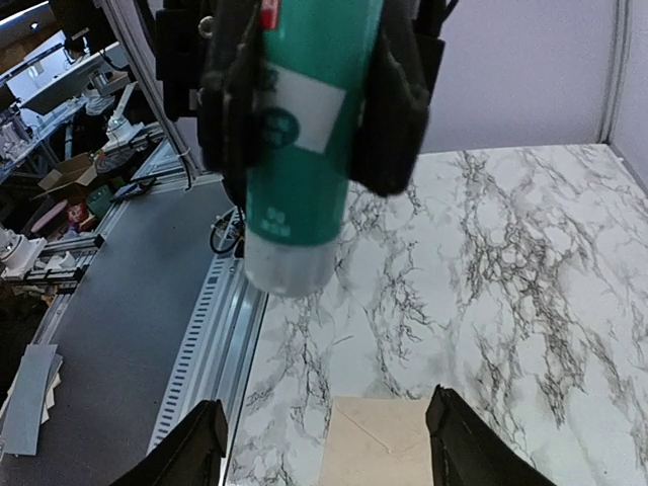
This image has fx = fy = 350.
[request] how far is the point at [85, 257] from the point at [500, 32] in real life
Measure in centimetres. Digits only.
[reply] 105.7
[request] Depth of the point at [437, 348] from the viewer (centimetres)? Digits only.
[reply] 39.9
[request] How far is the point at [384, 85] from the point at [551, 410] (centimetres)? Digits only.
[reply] 41.9
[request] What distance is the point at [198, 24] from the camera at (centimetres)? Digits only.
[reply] 9.7
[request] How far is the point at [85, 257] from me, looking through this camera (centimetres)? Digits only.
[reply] 74.9
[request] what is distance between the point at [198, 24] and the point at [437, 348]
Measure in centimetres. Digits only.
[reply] 41.1
